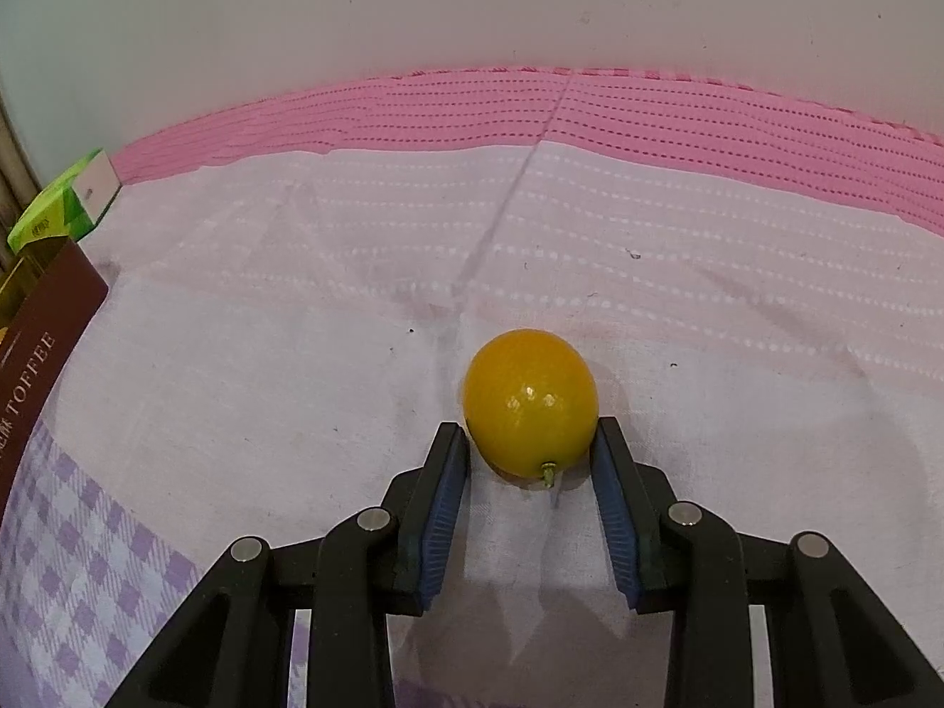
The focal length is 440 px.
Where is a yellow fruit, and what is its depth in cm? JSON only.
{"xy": [532, 411], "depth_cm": 10.2}
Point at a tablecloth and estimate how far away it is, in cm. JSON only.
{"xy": [745, 337], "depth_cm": 14.1}
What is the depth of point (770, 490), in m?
0.107
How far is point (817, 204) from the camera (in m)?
0.193
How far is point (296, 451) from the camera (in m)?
0.123
